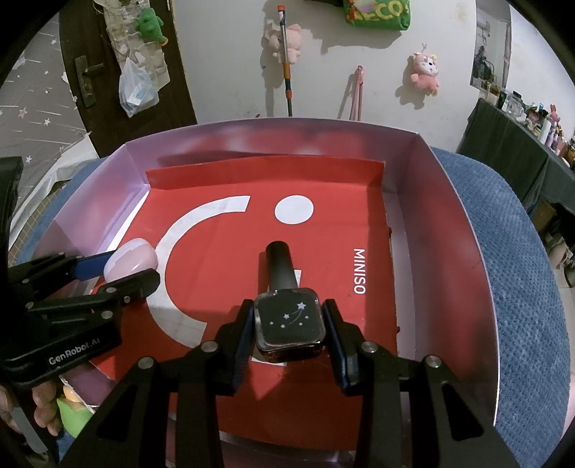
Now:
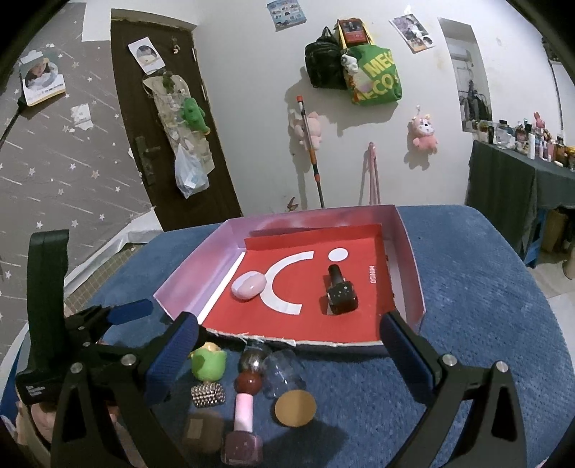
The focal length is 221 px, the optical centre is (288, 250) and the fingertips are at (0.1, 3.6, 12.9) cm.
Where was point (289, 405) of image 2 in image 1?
out of view
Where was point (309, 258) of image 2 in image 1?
[240, 211]
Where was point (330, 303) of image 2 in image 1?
[260, 344]
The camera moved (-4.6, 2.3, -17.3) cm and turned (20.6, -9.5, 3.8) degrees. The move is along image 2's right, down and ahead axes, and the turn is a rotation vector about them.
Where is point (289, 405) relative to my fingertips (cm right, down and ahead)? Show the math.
In image 1: out of view, so can't triangulate
Estimated depth ≈ 16.2 cm
Right of the camera ≈ 0.1 cm
Down from the camera ≈ 13.8 cm
Offset = (right, down, depth) − fingertips = (0.1, 13.8, 16.2) − (0.1, 3.6, 12.9) = (0.0, 10.2, 3.3) cm
Between the fingers? no
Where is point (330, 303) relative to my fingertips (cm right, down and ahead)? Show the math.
In image 1: (260, 344)
Lens distortion: small
Without the rotation = (260, 344) rotated by (-20.6, 9.5, -3.8) degrees = (306, 461)
Parallax in y = 461 − 303 = 158 px
Pixels from centre = 461 − 250 = 211 px
Depth = (focal length × move down − pixels from centre × move ahead) ÷ parallax = (221 × 2.3 − 211 × (-17.3)) ÷ 158 = (508.3 − (-3650.3)) ÷ 158 = 4158.6 ÷ 158 = 26.3 cm
Right of the camera ≈ 5.1 cm
Down from the camera ≈ 6.6 cm
Offset = (right, down, depth) − fingertips = (5.1, 6.6, 26.3) − (0.1, 3.6, 12.9) = (5.0, 3.0, 13.4) cm
Between the fingers? no
